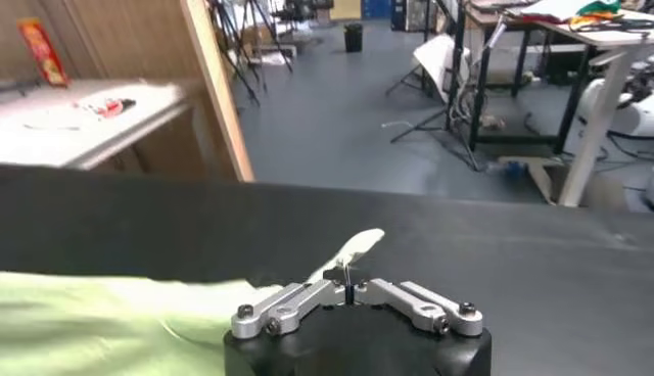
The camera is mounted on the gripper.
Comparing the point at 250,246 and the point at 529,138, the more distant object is the point at 529,138.
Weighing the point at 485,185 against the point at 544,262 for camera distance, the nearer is the point at 544,262.
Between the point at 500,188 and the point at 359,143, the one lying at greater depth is the point at 359,143.
